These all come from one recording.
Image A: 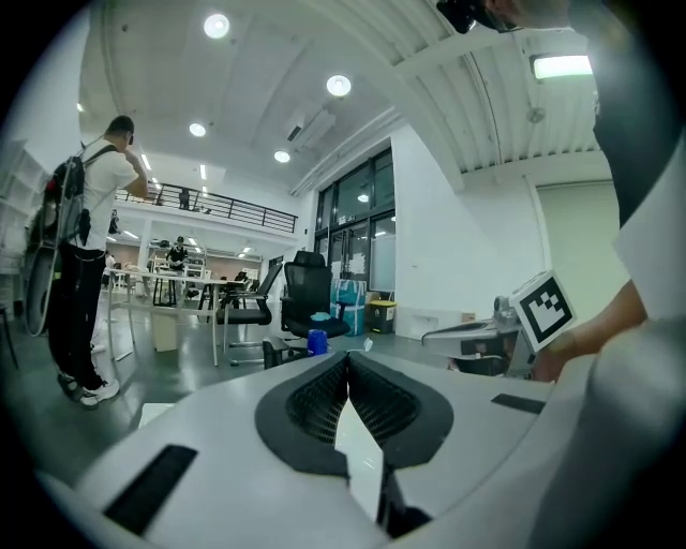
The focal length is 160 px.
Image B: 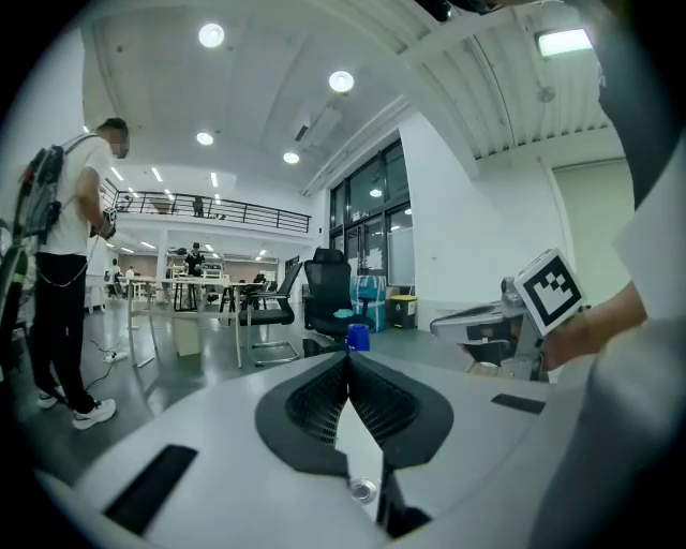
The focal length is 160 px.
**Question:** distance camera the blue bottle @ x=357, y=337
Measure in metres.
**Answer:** approximately 0.35 meters

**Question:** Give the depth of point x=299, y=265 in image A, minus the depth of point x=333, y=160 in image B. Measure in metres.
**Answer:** -2.80 meters

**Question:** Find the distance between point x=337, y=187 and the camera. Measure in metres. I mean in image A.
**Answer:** approximately 5.04 meters

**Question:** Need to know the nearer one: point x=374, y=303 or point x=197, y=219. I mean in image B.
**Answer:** point x=374, y=303

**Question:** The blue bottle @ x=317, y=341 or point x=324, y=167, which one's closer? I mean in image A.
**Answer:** the blue bottle @ x=317, y=341

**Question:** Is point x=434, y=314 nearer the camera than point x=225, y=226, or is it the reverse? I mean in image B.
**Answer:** point x=434, y=314

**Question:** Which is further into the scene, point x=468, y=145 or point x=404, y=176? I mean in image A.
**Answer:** point x=404, y=176

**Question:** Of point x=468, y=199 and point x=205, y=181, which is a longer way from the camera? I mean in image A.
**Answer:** point x=205, y=181

